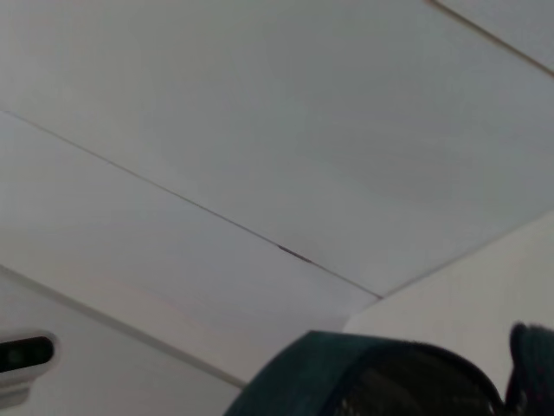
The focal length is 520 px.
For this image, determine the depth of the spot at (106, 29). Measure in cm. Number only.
41.3
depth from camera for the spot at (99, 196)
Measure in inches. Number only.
24.9
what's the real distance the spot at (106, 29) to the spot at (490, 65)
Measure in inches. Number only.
11.2
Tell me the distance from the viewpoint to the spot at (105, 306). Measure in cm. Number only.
95.3
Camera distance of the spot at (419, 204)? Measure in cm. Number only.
47.0
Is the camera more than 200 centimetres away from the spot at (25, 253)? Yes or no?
no
